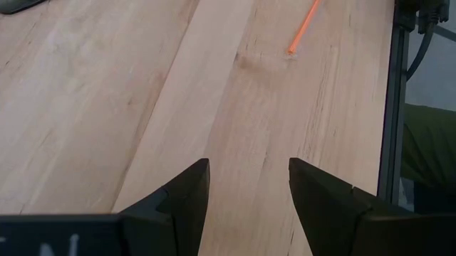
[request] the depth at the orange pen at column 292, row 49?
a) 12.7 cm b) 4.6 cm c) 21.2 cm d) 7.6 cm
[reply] c) 21.2 cm
